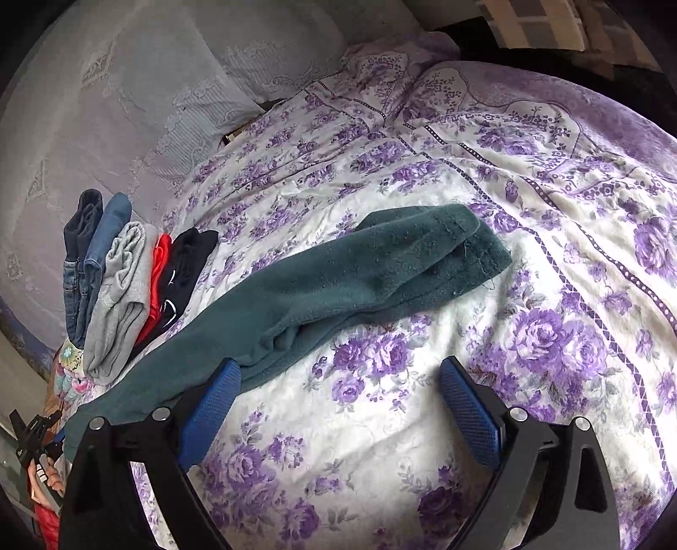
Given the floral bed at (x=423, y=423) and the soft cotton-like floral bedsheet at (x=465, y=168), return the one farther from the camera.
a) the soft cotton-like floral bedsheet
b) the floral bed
a)
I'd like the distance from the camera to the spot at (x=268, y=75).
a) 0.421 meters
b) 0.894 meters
a)
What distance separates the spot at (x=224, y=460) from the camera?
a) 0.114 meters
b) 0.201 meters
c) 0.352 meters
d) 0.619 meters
a)
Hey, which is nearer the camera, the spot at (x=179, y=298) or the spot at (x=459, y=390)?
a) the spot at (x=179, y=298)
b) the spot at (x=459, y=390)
b)
